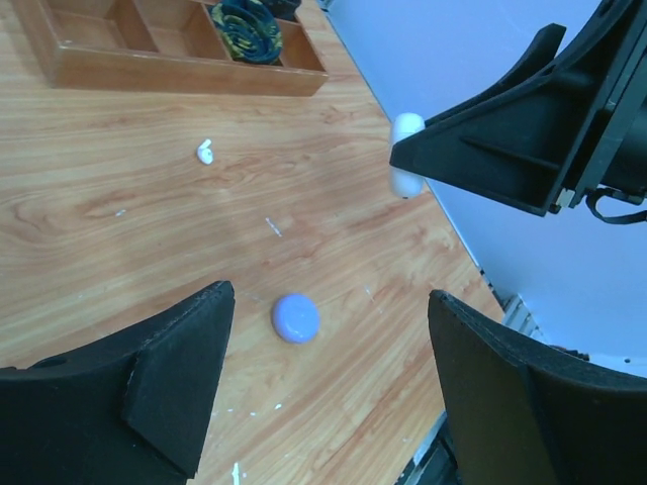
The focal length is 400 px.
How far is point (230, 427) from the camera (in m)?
0.32
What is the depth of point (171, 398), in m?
0.10
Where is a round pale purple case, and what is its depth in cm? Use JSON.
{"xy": [295, 313], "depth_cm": 38.4}
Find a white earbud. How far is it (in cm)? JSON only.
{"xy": [407, 184], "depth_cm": 22.1}
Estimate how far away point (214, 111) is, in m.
0.46
